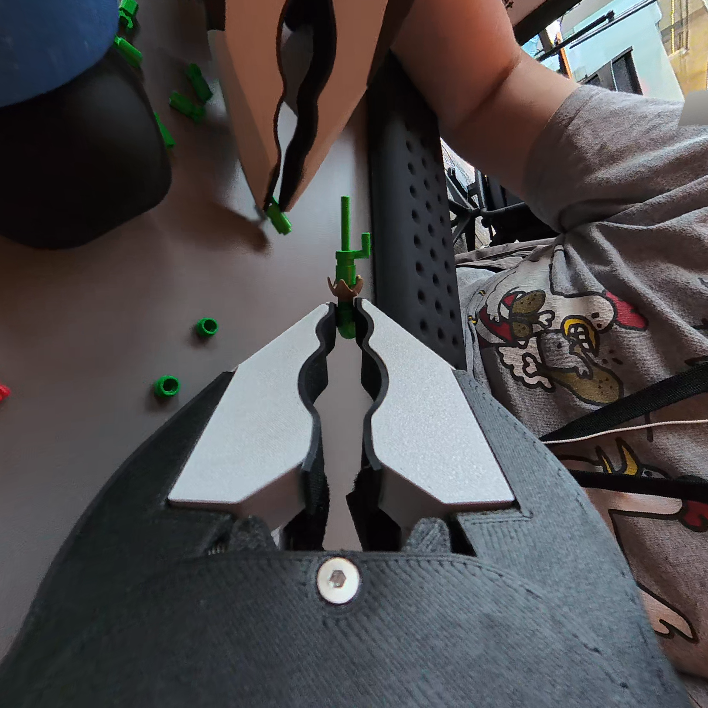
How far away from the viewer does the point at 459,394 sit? Around 89 mm.
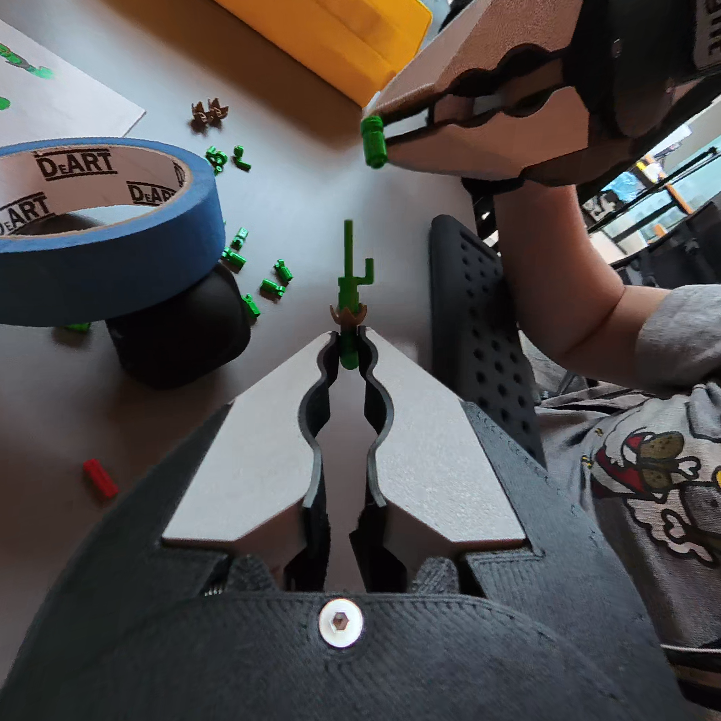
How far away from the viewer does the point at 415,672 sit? Around 45 mm.
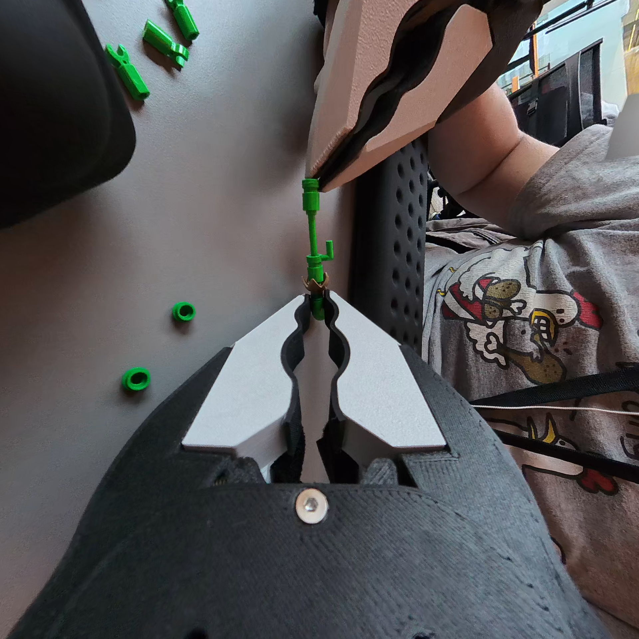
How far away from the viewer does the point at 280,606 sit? Around 39 mm.
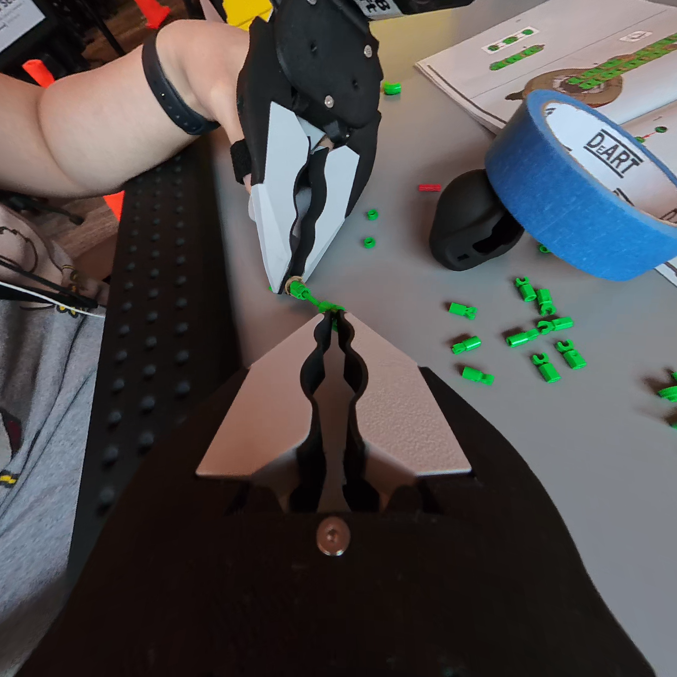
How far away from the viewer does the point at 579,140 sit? Around 156 mm.
